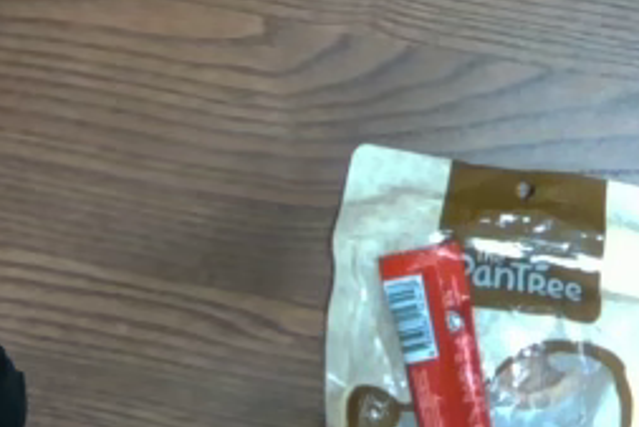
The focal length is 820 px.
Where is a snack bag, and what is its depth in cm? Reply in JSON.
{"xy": [582, 246], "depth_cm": 34.1}
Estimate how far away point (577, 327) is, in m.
0.33
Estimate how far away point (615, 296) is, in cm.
33.5
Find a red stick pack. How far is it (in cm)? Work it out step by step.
Position in the image: (425, 274)
Edges: (417, 409), (487, 395)
Apparent size = sqrt((487 - 417)^2 + (409 - 395)^2) = 71 px
True size ≈ 2.7 cm
Distance = focal length * true size / apparent size = 820 * 2.7 / 71 = 31.2 cm
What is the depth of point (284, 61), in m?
0.37
